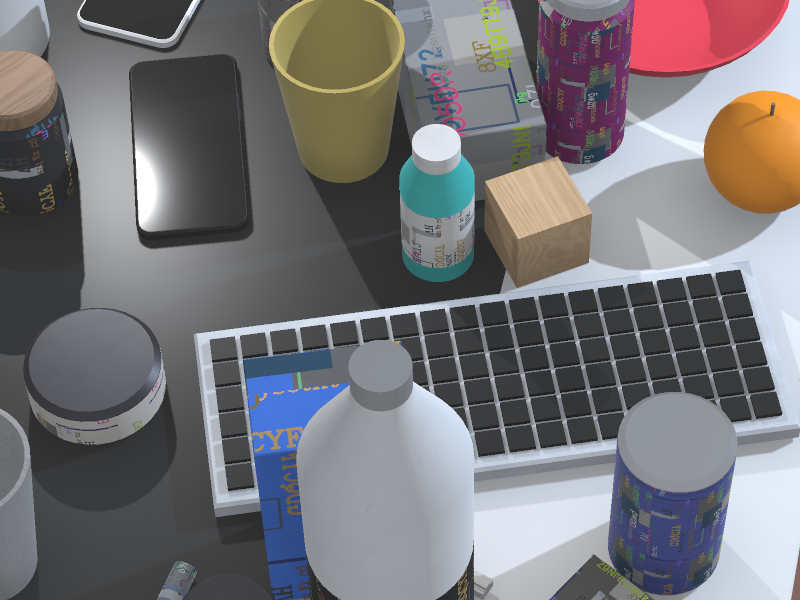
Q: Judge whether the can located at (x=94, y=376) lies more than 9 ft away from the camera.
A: No.
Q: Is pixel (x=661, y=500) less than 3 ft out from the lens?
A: No.
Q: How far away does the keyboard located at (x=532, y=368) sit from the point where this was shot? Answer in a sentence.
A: In camera coordinates, the keyboard located at (x=532, y=368) has a depth of 4.8 ft.
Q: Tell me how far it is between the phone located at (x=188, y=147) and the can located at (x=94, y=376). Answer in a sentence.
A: A straight line from the phone located at (x=188, y=147) to the can located at (x=94, y=376) would be 0.7 ft long.
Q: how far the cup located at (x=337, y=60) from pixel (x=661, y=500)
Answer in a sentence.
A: Between the cup located at (x=337, y=60) and pixel (x=661, y=500), the distance is 1.4 ft.
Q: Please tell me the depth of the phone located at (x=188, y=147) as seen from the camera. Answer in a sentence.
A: The scene depth at the phone located at (x=188, y=147) is 5.2 ft.
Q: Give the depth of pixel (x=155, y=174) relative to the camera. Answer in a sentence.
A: Pixel (x=155, y=174) lies at roughly 5.2 ft from the camera.
